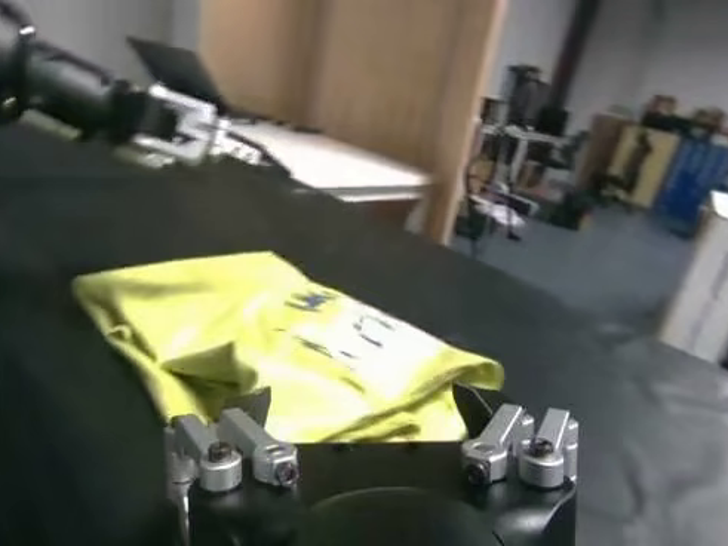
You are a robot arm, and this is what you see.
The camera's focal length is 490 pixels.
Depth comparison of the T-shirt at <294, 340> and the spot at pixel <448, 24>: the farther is the spot at pixel <448, 24>.
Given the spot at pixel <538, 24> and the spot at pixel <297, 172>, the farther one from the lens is the spot at pixel <538, 24>.
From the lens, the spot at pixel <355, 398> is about 0.30 m away.
